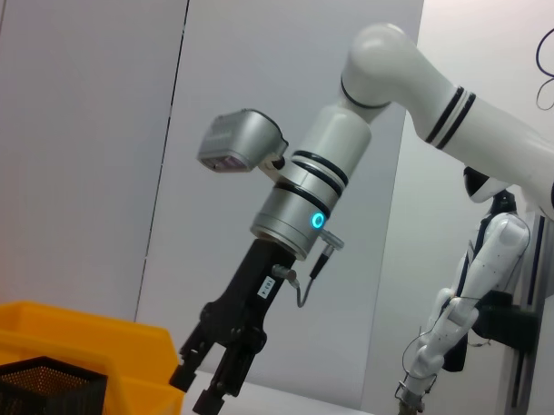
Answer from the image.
Operator: Guess how far pixel column 442, row 228 is from the lens.
Robot: 250 cm.
Operator: what is distance of pixel column 528, row 344 to the camera
Robot: 198 cm.
Operator: How far into the scene is pixel column 498, row 207, counting from the camera?
Robot: 219 cm.
Operator: Does pixel column 177, row 262 appear closer to the camera than pixel column 541, row 332 in this picture?
Robot: Yes.
Operator: Between pixel column 92, row 180 and pixel column 330, row 319, which is further from where the shot was taken?
Robot: Pixel column 330, row 319.
Operator: Roughly how far is pixel column 498, row 207 from pixel column 528, row 344 in the actual scene?
Robot: 53 cm.
